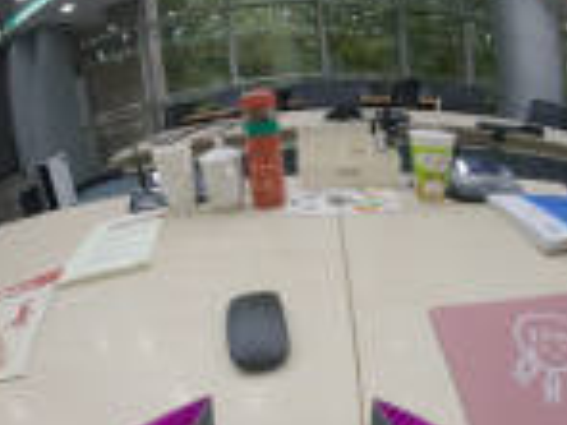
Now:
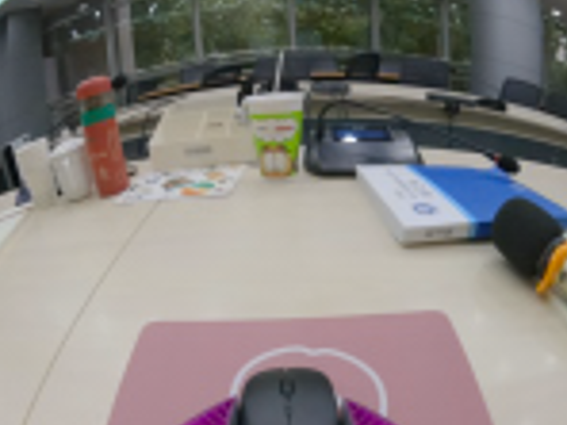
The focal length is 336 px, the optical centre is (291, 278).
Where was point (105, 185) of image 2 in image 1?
[267, 197]
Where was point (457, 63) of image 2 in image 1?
[487, 85]
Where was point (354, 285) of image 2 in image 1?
[536, 278]
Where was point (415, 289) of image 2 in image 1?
[566, 279]
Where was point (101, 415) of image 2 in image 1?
[442, 376]
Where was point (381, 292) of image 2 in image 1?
[552, 282]
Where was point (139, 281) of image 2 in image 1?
[389, 279]
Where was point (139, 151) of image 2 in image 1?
hidden
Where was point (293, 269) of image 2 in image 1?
[497, 269]
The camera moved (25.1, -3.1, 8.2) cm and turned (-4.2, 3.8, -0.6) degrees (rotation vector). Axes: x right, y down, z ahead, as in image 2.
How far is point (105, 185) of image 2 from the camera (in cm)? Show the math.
Same point in image 1: (267, 197)
Lens distortion: too large to triangulate
Depth by eye ~ 51.7 cm
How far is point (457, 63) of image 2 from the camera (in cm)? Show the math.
Same point in image 1: (487, 85)
Lens distortion: too large to triangulate
Depth by eye ~ 428.3 cm
